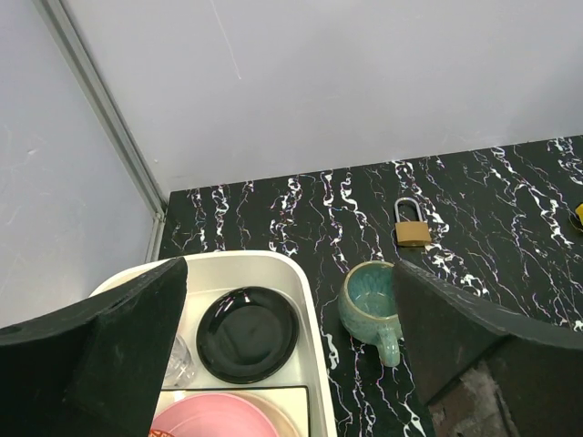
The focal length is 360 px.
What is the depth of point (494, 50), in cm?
61.9
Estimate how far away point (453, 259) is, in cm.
59.5
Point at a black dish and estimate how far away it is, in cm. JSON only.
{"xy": [248, 334], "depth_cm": 52.6}
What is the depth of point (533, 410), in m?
0.064
